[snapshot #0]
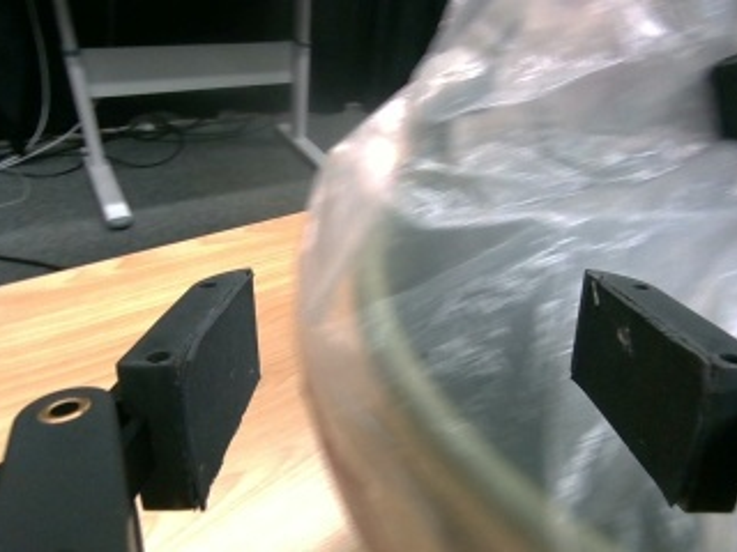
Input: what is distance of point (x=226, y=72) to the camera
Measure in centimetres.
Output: around 171.7 cm
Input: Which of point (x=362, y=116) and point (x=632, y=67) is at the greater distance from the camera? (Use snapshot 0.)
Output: point (x=362, y=116)
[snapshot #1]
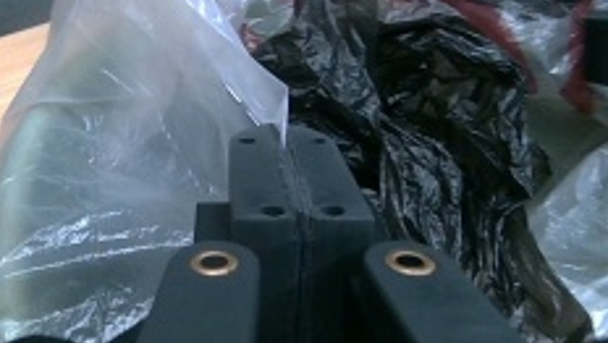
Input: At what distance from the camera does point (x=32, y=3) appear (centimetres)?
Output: around 139.7 cm
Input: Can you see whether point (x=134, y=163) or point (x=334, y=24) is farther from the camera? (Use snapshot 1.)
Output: point (x=334, y=24)
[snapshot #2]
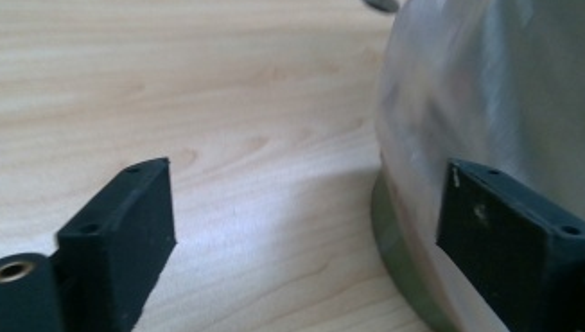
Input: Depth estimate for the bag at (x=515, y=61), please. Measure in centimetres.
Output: around 13.2 cm
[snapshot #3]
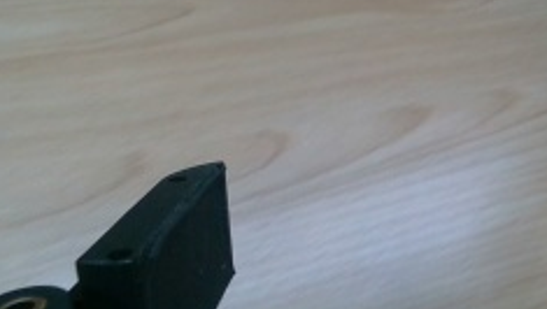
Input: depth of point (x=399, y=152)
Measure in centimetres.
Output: around 15.8 cm
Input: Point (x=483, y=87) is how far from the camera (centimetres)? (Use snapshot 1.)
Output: around 19.5 cm
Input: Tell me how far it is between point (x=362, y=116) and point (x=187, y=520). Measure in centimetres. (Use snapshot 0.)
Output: around 221.9 cm
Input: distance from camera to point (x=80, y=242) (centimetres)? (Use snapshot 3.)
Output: around 13.9 cm
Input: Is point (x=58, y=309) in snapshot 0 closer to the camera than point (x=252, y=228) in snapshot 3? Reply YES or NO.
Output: NO
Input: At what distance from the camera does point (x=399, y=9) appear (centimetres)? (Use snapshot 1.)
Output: around 20.6 cm
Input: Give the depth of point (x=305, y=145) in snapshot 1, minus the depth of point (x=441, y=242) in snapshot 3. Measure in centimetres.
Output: -3.1 cm
